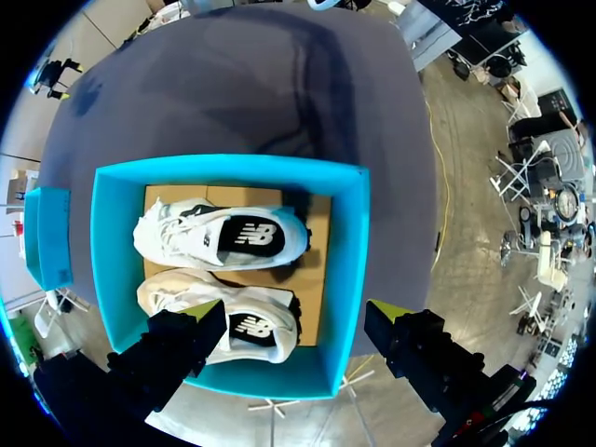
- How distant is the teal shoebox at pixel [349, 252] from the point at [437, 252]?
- Approx. 1354 mm
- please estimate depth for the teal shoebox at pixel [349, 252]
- Approx. 218 mm
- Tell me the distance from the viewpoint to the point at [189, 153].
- Approx. 309 mm
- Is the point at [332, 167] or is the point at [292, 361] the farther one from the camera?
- The point at [292, 361]
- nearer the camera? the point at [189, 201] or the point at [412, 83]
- The point at [189, 201]
